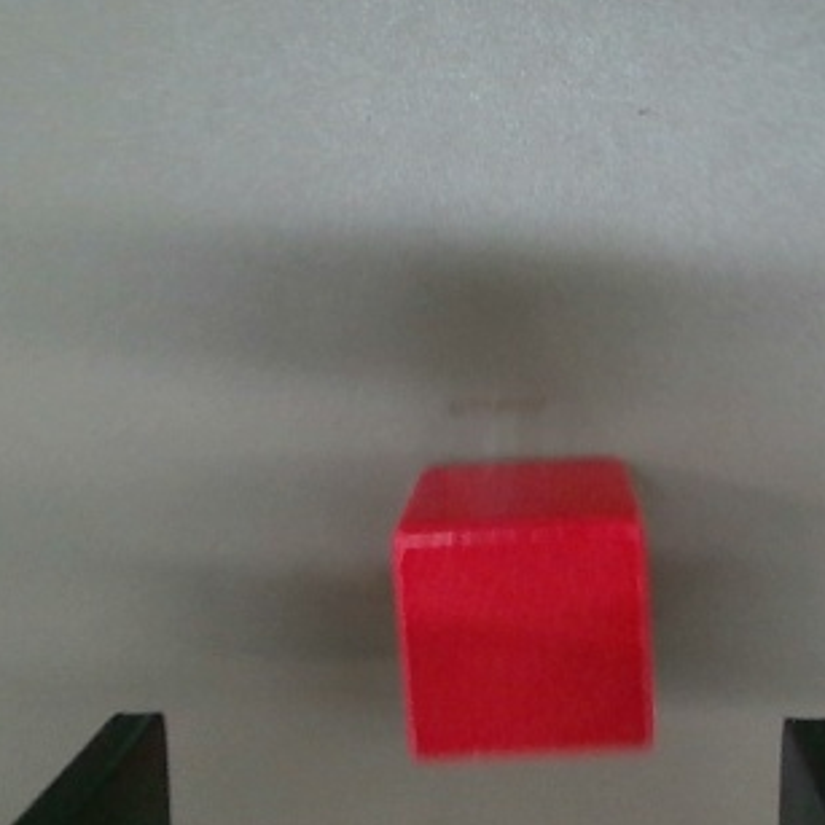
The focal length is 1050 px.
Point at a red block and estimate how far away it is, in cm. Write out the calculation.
Location: (522, 608)
Edge pixels: (396, 615), (648, 602)
Apparent span = sqrt((648 - 396)^2 + (615 - 602)^2) = 252 px
True span: about 5.1 cm
Depth = focal length * true span / apparent span = 1050 * 5.1 / 252 = 21.2 cm
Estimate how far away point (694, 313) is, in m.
0.25
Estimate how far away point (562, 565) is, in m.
0.21
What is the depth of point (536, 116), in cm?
24.4
